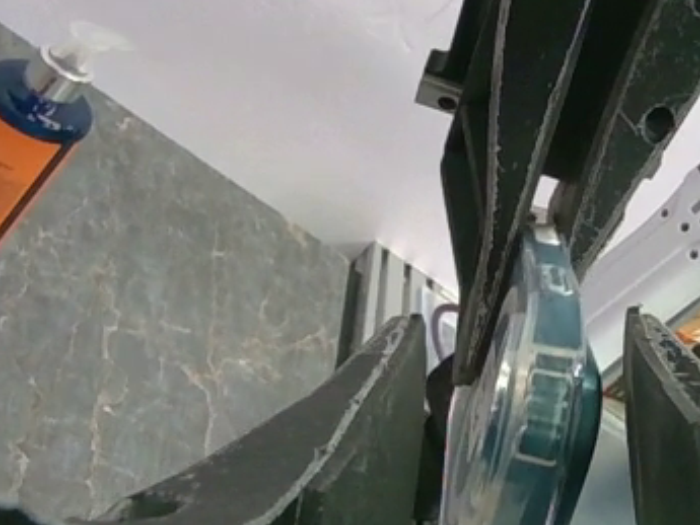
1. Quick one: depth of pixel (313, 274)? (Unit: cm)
80.7
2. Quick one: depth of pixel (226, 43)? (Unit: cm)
79.6
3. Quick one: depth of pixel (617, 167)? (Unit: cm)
21.0
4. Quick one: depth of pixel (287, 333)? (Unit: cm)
72.8
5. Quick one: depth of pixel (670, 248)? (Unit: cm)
52.2
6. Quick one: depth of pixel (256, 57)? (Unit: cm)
80.2
